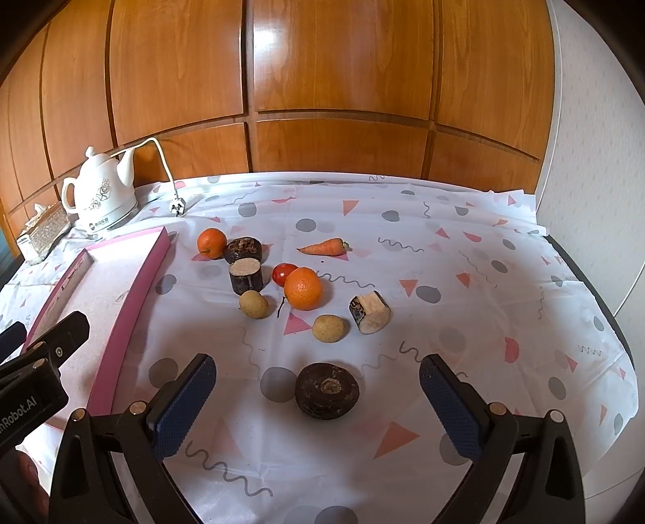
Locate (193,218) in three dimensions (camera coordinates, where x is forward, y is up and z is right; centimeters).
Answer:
(35.6, 10.2, -19.8)

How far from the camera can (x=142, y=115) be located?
36.7 cm

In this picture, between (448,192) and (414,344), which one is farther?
(448,192)

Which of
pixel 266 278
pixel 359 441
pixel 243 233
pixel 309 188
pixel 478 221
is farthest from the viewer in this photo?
pixel 309 188

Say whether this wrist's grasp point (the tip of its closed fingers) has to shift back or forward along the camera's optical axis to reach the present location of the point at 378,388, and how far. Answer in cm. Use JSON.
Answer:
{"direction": "forward", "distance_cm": 4.6}

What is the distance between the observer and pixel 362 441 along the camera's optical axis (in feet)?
0.47

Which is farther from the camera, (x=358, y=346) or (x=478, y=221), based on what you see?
(x=478, y=221)

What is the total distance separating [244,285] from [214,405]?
0.406 feet

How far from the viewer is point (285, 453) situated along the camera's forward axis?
13.6cm

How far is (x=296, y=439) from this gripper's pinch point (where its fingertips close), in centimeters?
7.4

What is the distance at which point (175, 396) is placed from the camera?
0.07m

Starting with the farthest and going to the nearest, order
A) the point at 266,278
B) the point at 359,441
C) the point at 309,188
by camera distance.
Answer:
1. the point at 309,188
2. the point at 266,278
3. the point at 359,441

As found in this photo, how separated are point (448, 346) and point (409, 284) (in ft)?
0.30

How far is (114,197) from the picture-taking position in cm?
35.9

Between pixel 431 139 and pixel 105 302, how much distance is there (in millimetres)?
647

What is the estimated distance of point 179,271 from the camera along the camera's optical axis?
27.3 centimetres

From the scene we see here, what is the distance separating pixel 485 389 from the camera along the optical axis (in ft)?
0.54

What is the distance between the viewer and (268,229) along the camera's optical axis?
35.4cm

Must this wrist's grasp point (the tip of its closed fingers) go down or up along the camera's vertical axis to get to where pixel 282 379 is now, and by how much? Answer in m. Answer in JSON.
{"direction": "down", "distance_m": 0.039}

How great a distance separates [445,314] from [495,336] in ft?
0.21

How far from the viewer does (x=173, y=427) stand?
6.2 cm

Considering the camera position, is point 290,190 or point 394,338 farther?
point 290,190

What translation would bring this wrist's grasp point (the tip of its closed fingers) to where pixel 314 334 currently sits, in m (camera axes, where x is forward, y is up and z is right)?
(0.079, -0.009, -0.003)

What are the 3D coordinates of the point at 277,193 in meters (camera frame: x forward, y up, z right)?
(0.439, 0.163, -0.072)

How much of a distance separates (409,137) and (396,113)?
0.201 feet

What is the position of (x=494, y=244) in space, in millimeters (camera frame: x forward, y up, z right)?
(346, 63, 307)

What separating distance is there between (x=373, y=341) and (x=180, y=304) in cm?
19.7
